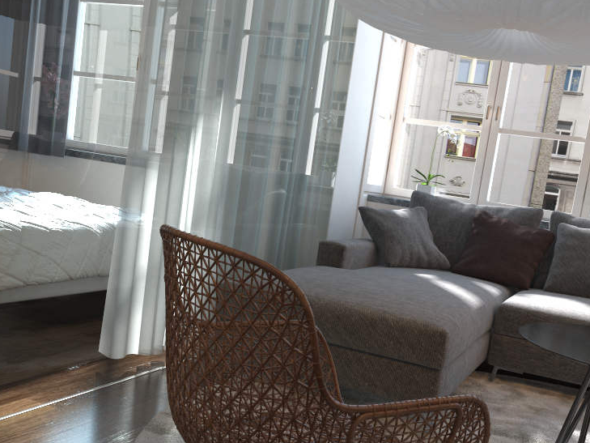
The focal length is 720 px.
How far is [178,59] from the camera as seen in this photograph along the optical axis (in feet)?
9.13

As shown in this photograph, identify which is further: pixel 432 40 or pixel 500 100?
pixel 500 100

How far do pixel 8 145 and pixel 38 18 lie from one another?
0.38 meters

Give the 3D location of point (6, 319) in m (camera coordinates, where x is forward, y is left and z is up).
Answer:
(2.20, 0.87, -0.30)

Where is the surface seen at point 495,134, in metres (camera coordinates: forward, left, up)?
(4.88, -1.37, 0.59)

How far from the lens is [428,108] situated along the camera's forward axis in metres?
63.4

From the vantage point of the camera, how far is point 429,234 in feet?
14.0

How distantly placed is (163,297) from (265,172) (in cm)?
92

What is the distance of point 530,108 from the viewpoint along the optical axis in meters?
58.5

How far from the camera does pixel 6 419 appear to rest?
7.32ft

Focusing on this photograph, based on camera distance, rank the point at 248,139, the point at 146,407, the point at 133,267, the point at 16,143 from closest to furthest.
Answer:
the point at 16,143
the point at 146,407
the point at 133,267
the point at 248,139

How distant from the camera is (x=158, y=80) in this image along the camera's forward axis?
2.69 metres

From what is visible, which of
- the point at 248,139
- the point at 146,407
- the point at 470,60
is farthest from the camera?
the point at 470,60

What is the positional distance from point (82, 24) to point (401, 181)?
63099 millimetres

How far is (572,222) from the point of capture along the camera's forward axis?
13.5 ft

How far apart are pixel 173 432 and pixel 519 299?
1.98 m

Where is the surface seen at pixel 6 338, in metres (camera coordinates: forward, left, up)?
(2.21, 0.87, -0.36)

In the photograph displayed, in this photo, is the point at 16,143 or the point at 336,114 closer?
the point at 16,143

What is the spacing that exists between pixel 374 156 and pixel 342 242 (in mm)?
32205

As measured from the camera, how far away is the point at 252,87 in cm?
331

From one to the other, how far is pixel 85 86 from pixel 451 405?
156 cm

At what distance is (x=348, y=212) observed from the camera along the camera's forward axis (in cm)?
465
